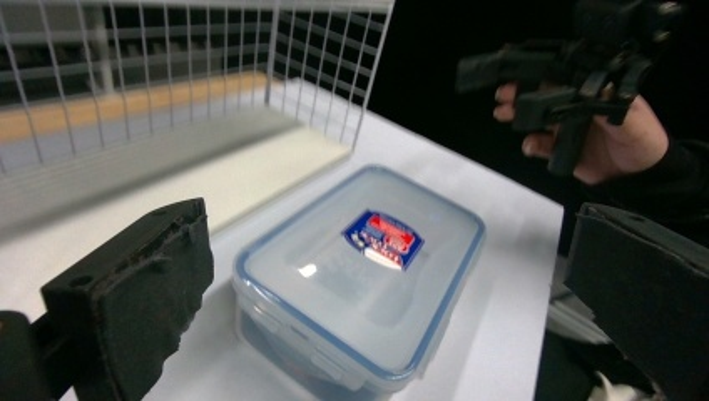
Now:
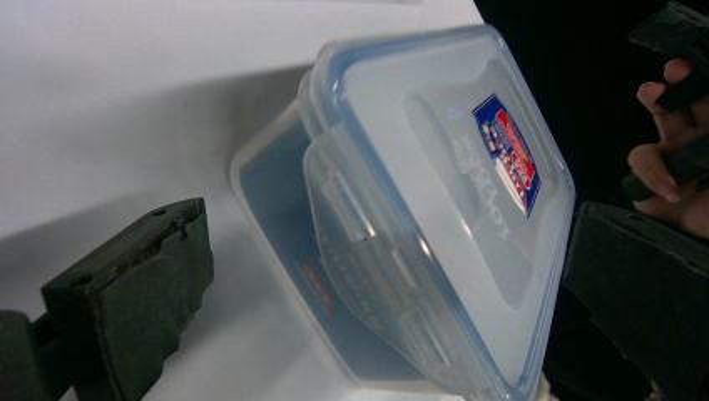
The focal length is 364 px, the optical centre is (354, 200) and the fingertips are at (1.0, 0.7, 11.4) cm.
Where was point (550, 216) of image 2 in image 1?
[440, 258]
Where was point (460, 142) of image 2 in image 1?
[329, 256]
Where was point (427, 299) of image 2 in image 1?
[315, 343]
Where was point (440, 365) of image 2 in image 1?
[345, 376]
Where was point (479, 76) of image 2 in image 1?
[352, 205]
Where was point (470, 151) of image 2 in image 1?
[339, 257]
